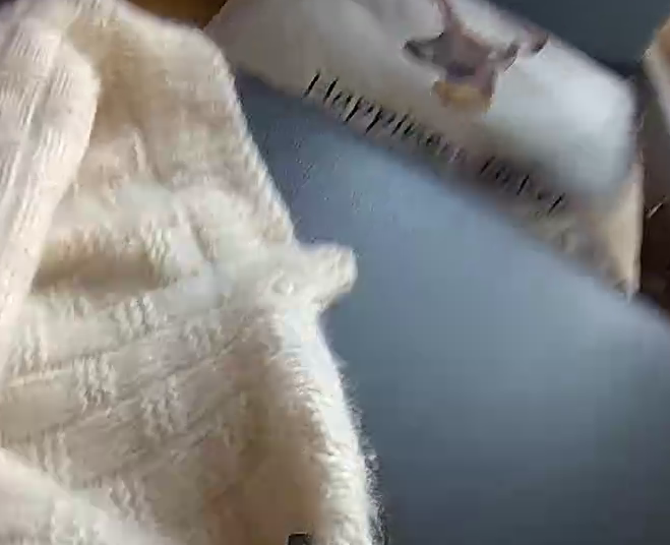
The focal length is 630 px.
Q: Could you estimate how far the point at (588, 215) is from the camera? Round it. Tell me briefly.
A: Roughly 24 in.
Q: Tell me how far into the scene the point at (110, 323) sits, measured from the camera. Round it. Answer in a sentence.
A: It's about 6 in away.
Q: Give a pixel on a printed animal, and its distance along the optical axis in inches.
A: (452, 82), 23 in
